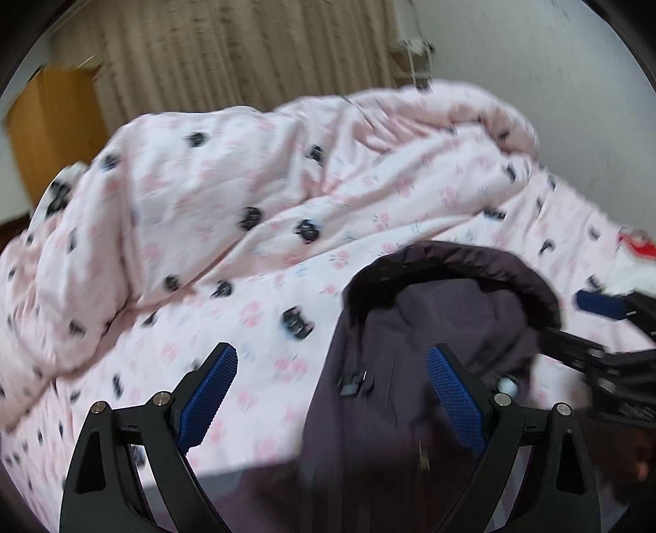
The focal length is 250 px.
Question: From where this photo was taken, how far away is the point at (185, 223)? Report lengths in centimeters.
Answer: approximately 26.4 cm

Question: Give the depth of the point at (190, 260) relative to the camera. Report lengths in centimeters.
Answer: approximately 28.2 cm

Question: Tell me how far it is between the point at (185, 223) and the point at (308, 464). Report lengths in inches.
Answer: approximately 11.0 in

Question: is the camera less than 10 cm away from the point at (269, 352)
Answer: no

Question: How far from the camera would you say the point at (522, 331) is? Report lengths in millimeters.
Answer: approximately 147 mm

